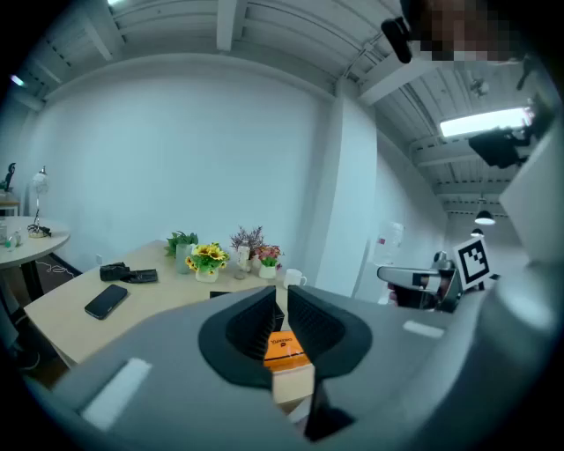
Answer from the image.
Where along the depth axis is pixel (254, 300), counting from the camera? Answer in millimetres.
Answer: That's 82 mm.
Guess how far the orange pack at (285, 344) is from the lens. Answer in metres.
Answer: Around 0.24 m.
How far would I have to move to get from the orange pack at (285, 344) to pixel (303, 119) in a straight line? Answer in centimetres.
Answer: They're about 164 cm apart.
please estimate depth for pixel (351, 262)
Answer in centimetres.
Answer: 111 cm.
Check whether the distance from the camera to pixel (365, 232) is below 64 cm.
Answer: No
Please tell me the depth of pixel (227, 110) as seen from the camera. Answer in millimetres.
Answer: Pixel (227, 110) sits about 940 mm away.
